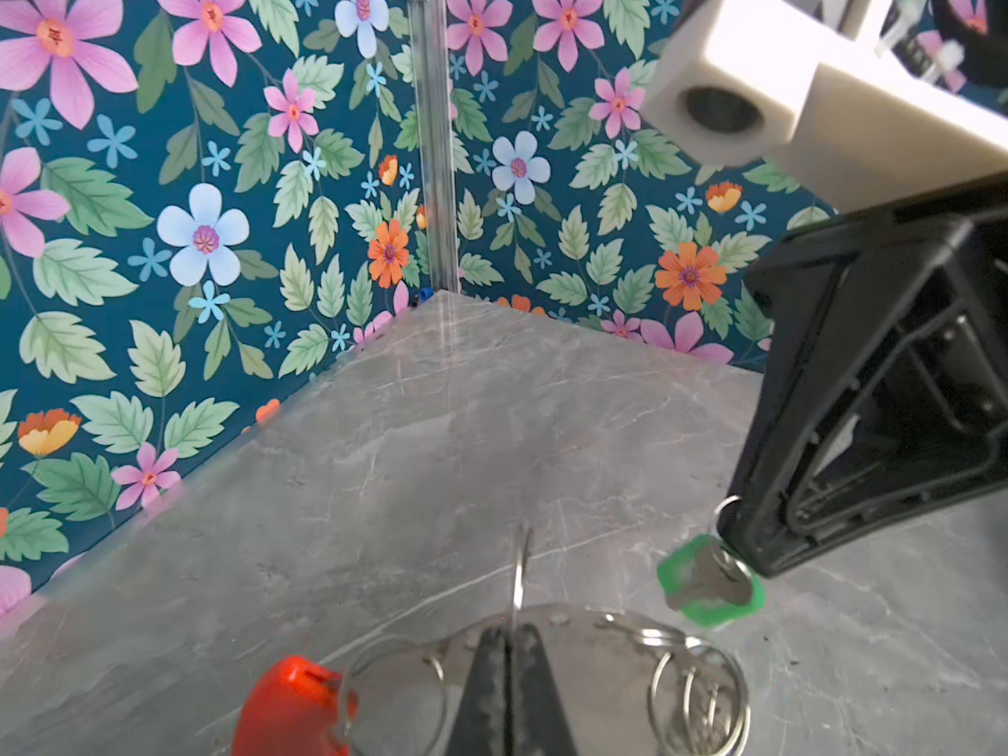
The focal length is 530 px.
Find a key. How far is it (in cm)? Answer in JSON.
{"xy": [707, 589], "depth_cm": 13.4}
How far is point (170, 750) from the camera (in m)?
0.316
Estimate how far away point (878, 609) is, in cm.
40.0
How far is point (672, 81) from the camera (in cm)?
12.1
